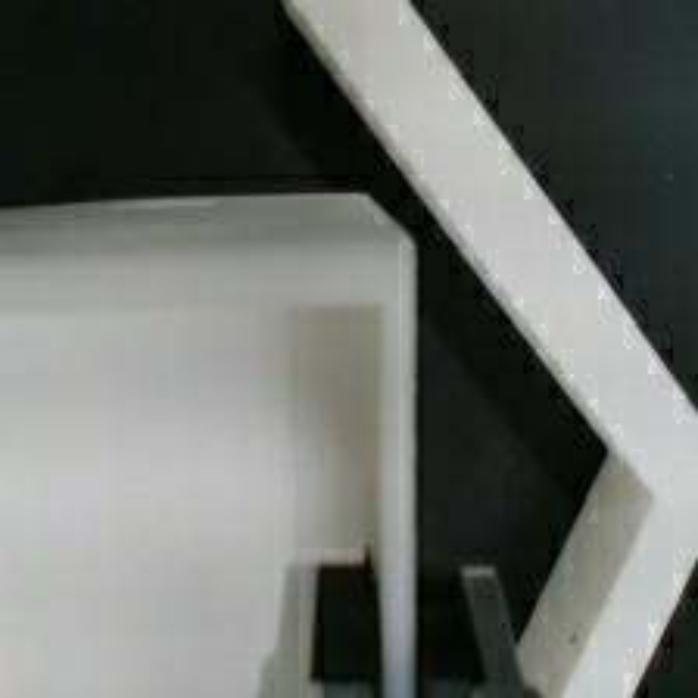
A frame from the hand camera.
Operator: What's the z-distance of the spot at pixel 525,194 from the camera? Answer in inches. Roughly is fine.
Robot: The spot at pixel 525,194 sits about 6 inches away.
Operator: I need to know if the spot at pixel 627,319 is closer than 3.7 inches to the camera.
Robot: no
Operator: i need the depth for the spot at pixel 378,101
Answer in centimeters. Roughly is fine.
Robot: 15 centimeters.
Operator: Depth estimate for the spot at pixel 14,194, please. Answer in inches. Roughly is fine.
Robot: 7 inches.
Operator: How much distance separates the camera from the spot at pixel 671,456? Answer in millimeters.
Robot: 161 millimeters.
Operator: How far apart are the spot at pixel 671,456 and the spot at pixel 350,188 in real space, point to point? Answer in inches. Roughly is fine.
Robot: Close to 5 inches.
